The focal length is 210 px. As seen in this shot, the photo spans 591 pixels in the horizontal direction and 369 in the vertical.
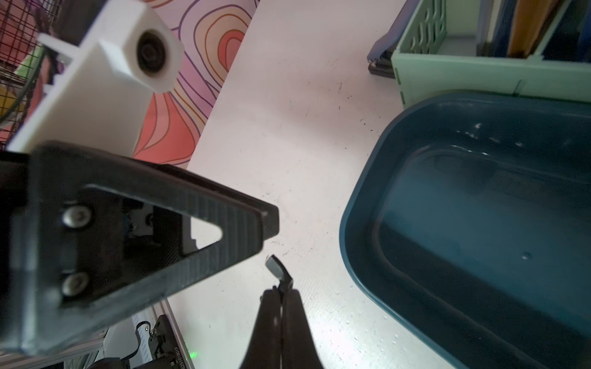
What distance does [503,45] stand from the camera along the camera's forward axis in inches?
5.38

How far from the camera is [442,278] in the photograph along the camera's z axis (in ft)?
0.623

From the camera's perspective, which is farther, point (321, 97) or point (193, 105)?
point (193, 105)

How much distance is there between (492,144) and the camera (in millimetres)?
181

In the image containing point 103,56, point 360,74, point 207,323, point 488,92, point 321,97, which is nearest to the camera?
point 103,56

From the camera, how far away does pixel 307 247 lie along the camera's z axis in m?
0.279

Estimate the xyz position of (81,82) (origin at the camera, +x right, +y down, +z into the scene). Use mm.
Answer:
(-91, -43, 93)

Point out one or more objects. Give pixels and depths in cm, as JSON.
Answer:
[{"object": "small black wing nut", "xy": [276, 268], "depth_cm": 10.3}]

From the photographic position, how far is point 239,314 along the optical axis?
323 millimetres

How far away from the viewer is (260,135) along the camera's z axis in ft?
1.242

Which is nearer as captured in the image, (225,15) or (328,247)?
(328,247)

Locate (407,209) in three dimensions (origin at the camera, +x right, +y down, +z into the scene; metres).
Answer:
(0.129, 0.024, 0.217)

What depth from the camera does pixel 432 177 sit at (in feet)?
0.688

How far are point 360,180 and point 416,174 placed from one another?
0.077 m

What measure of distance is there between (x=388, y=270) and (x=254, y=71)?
1.343 ft

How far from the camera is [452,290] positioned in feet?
0.605

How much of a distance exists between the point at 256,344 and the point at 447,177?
8.84 inches

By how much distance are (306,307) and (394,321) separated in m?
0.102
